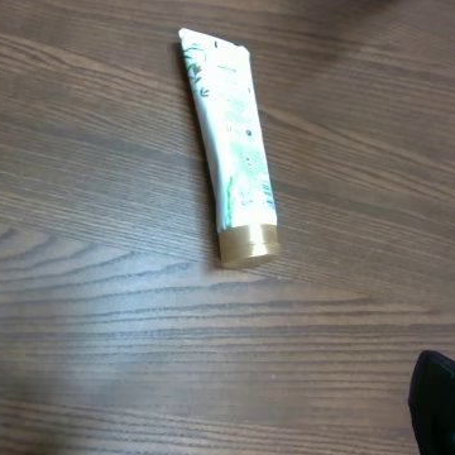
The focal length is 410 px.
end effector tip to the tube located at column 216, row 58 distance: 320 mm.
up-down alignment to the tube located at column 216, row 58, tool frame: Up: 48 mm.
